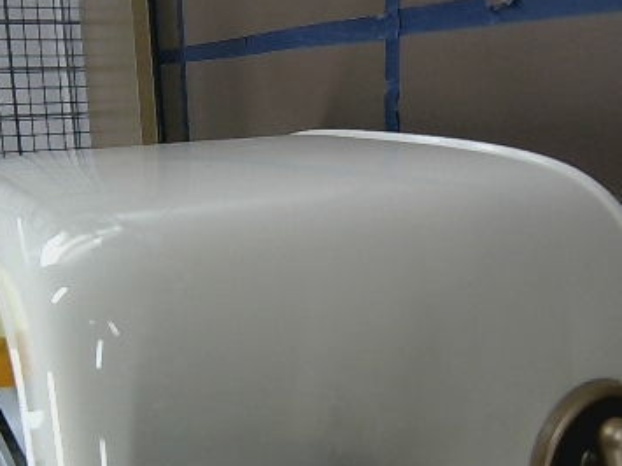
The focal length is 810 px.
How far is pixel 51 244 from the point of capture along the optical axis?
0.169 meters

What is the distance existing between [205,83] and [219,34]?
0.037 meters

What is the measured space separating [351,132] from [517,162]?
9.5 cm

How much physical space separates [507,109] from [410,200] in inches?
3.56

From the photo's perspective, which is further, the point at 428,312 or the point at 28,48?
the point at 28,48

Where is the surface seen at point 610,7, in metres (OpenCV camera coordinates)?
(0.084, -0.063, 0.228)

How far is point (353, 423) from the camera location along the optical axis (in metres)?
0.166

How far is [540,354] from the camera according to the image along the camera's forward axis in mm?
188

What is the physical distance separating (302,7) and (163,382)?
26.5cm

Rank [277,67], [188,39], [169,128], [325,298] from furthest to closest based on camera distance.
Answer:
1. [169,128]
2. [188,39]
3. [277,67]
4. [325,298]

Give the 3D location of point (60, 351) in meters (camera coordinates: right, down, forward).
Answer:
(-0.048, 0.023, 0.155)

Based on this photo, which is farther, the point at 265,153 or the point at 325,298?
the point at 265,153

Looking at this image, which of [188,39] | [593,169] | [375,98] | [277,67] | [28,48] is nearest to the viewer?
[593,169]

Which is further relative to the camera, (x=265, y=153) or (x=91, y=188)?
(x=265, y=153)

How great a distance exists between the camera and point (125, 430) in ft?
0.498

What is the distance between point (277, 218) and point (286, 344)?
0.030 m

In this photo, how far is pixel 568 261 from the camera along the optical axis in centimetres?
19.8

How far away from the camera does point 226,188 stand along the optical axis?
0.195m

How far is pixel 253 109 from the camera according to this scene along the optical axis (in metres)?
0.441

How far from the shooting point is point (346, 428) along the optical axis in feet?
0.543

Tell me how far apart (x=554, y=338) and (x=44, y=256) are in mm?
116

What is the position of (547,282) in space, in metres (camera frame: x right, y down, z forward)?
(0.056, 0.012, 0.193)

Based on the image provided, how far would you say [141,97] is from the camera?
565 millimetres
